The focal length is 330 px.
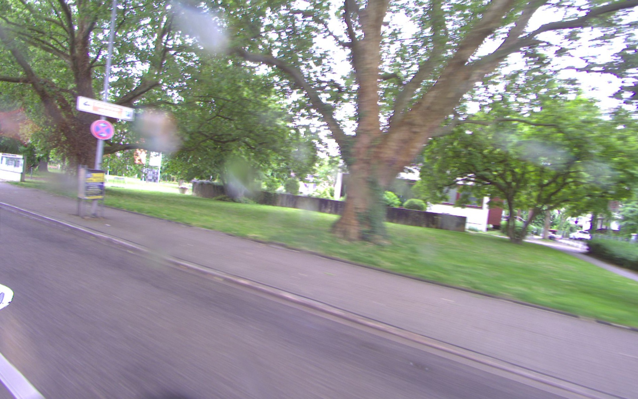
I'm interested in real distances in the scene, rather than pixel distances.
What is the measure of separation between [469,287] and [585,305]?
1937 millimetres

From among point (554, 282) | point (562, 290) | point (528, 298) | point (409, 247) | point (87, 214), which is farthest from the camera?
point (87, 214)

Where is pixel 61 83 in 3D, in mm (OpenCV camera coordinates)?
(-17086, -7919, 21684)

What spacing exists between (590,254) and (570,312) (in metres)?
18.0

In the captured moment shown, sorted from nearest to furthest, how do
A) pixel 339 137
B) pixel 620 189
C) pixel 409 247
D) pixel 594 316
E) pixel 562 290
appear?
1. pixel 594 316
2. pixel 562 290
3. pixel 409 247
4. pixel 339 137
5. pixel 620 189

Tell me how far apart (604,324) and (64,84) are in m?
26.1

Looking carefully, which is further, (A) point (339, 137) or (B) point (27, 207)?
(B) point (27, 207)

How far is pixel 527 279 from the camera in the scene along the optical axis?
7.58m

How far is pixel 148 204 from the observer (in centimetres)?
1634

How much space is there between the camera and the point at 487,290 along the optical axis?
6.49 m

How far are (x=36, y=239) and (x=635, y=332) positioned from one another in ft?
38.3

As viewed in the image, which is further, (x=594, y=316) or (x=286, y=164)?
(x=286, y=164)

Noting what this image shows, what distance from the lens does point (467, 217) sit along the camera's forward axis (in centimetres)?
3069

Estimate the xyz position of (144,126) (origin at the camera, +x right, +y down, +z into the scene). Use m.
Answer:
(-14.01, -6.23, 26.05)

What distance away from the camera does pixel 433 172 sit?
17.3 metres

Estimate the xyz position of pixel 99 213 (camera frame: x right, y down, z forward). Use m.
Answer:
(-8.04, 0.19, 11.95)

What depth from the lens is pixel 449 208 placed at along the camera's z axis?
31326mm

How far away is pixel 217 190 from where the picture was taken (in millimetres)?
35225

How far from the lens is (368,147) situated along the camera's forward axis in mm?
9890

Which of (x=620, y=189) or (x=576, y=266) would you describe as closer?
(x=576, y=266)

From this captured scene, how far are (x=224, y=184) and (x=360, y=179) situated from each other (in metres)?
25.1

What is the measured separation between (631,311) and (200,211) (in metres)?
15.6

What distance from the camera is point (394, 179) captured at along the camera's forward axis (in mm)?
10609
